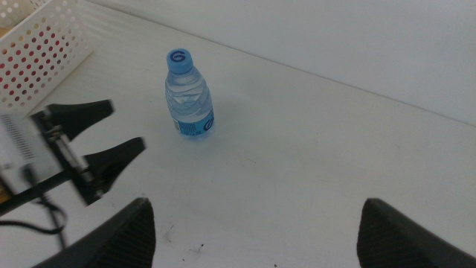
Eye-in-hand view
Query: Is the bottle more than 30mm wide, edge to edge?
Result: Yes
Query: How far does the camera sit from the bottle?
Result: Roughly 462mm
